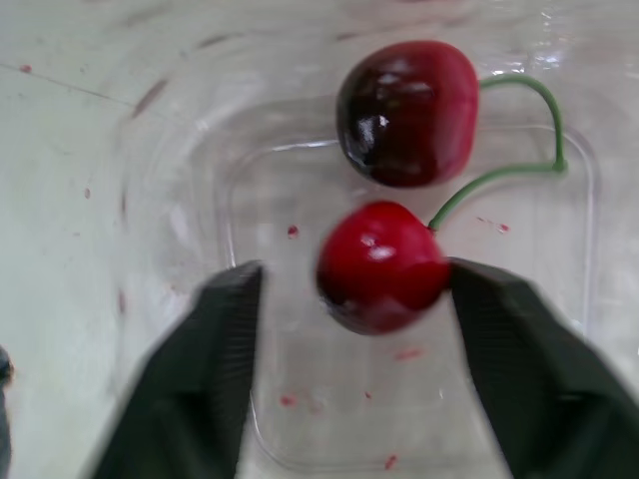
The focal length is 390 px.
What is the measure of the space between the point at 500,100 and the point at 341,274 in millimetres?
58

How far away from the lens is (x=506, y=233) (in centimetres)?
10.3

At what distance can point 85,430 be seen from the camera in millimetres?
116

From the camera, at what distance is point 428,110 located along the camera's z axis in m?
0.079

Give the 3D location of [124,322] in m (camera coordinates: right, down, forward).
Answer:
(-0.055, 0.023, 0.110)

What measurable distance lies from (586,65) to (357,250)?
0.072m

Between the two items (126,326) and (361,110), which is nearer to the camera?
(361,110)

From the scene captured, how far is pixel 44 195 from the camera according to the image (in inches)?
4.09

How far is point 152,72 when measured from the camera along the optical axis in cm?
9.8

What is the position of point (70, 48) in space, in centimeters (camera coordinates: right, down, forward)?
(-6.3, -4.8, 9.8)

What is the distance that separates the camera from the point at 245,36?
96 millimetres

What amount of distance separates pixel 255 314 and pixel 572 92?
3.82 inches

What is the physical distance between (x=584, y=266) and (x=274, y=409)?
96 mm

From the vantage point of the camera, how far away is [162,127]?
10.0cm

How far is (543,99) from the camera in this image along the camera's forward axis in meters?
0.096

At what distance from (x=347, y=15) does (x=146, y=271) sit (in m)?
0.084

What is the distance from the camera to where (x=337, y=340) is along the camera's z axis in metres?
0.109

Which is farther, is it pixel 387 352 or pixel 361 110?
pixel 387 352

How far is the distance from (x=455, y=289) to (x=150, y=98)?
0.302ft

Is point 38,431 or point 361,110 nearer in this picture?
point 361,110

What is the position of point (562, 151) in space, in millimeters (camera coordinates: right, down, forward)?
(62, -23, 99)
